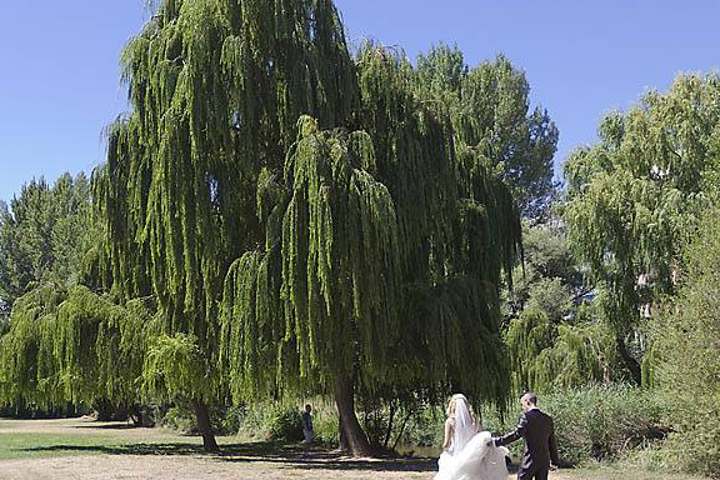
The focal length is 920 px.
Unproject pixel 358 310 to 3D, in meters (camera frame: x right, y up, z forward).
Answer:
(-0.04, -1.46, 18.94)

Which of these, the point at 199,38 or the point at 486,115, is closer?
the point at 199,38

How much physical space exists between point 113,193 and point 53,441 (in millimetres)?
12199

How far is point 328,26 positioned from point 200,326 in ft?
26.1

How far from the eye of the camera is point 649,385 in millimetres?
25107

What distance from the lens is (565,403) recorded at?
22409 mm

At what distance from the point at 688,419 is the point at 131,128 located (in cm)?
1505

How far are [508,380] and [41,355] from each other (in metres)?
13.3

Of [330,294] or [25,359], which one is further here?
[25,359]

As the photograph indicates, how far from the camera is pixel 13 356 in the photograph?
26.2 meters

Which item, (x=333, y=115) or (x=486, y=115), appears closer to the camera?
(x=333, y=115)

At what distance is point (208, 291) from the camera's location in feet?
70.3

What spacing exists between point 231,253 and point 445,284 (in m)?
5.09

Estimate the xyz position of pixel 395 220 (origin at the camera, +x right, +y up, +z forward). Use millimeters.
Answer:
(740, 405, 19234)

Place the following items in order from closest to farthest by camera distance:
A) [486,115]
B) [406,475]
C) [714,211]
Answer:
[406,475]
[714,211]
[486,115]

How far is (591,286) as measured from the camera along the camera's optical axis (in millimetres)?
36947

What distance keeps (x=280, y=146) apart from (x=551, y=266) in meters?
25.6

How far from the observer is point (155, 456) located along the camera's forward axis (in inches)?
961

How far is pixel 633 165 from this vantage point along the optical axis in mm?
30815

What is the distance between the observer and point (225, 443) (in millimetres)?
32750

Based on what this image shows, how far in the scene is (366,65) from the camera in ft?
74.4

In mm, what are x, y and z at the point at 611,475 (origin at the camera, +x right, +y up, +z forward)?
(4958, -4647, 18270)

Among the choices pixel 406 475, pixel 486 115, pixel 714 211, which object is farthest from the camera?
pixel 486 115
